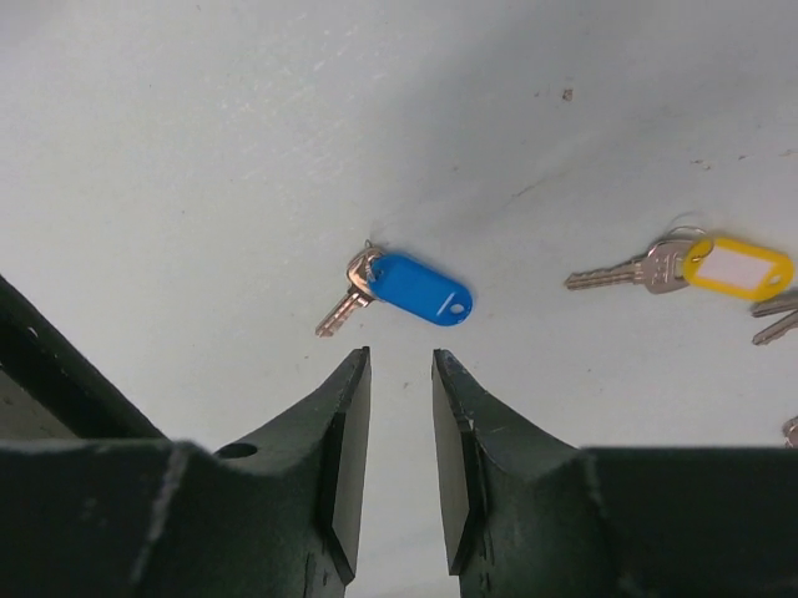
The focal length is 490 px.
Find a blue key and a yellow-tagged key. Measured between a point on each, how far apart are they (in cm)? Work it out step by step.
Blue key: pixel (403, 283), depth ~ 20.5 cm
Yellow-tagged key: pixel (721, 264), depth ~ 19.6 cm
Gap in the image plane ~ 12.9 cm
Depth gap = 20.5 - 19.6 = 0.9 cm
Total distance = sqrt(gap in the image plane**2 + depth gap**2) = sqrt(12.9**2 + 0.9**2) = 12.9 cm
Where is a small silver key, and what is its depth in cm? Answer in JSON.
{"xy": [358, 270], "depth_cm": 20.7}
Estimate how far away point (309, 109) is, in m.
0.18
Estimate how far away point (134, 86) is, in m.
0.17
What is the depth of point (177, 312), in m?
0.22
